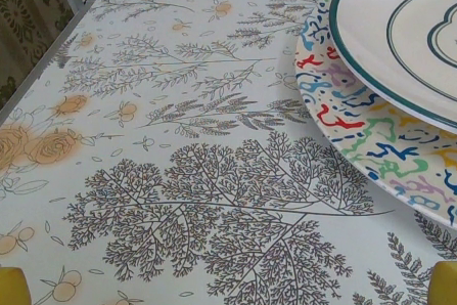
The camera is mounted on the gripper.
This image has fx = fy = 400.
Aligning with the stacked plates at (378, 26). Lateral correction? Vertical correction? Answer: Right by 94 mm; up by 28 mm.
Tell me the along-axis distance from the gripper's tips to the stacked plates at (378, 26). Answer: Around 175 mm.
